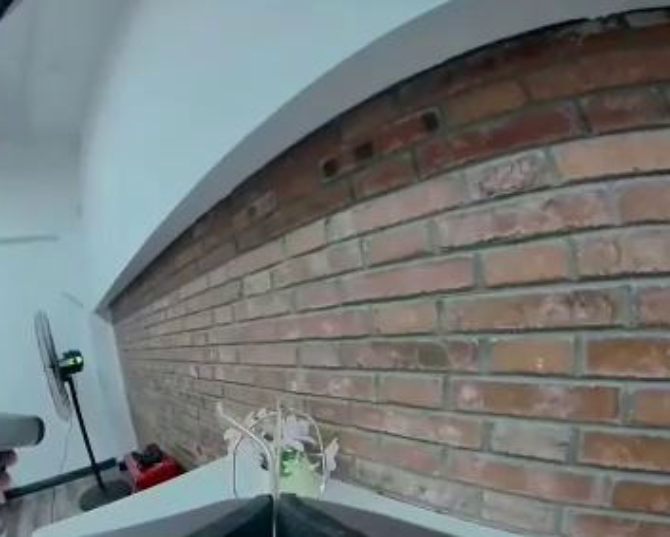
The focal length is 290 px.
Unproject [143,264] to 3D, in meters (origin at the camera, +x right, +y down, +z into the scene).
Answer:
(-0.795, -0.054, 1.063)

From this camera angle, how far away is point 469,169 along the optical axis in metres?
0.405

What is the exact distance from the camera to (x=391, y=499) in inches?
16.26

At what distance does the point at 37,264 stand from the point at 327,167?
2.479 m

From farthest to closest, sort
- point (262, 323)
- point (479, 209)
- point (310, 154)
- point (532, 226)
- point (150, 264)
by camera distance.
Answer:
point (150, 264) → point (262, 323) → point (310, 154) → point (479, 209) → point (532, 226)

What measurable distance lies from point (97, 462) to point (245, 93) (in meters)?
2.747

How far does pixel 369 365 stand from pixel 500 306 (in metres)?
0.229

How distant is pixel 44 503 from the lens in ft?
3.080

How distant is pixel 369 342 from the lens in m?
0.483

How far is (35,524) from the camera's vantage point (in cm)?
72.0

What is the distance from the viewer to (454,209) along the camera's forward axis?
41.6cm

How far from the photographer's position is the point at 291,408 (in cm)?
58.9

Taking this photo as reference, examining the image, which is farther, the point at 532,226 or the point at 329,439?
the point at 329,439

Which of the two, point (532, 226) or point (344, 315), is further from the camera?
point (344, 315)

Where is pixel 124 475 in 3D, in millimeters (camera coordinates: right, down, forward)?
(-1652, 1558, 1471)

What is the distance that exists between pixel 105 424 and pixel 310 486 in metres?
2.346

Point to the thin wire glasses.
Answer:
(279, 429)

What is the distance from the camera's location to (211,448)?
841 mm
